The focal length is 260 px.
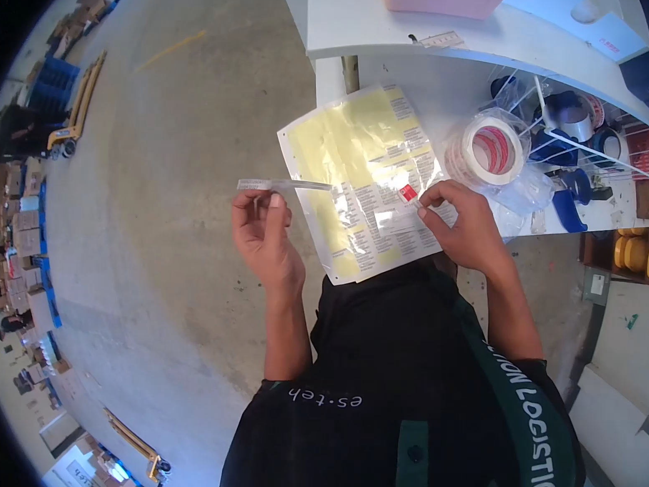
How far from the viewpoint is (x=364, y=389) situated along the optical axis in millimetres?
311

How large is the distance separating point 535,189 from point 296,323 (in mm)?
471

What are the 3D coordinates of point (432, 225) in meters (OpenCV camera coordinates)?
(0.128, -0.023, 0.285)

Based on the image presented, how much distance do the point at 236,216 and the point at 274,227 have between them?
0.171 feet

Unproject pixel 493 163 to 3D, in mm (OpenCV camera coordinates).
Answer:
(303, -150, 374)

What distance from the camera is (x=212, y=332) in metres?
1.54

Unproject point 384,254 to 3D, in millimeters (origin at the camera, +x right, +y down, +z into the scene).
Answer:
(104, 19, 439)

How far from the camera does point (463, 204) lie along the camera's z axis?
9.84 inches

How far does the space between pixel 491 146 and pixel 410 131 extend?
0.15m

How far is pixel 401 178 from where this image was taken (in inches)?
16.43

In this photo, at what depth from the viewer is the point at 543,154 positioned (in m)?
0.31

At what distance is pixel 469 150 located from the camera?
12.25 inches

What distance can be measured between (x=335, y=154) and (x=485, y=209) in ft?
0.90

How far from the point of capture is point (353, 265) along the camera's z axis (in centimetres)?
45.5

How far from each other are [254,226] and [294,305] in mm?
111

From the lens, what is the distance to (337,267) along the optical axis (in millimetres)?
464

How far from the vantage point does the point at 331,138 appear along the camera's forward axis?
430 mm

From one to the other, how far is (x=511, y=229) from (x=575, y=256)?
56.83 inches
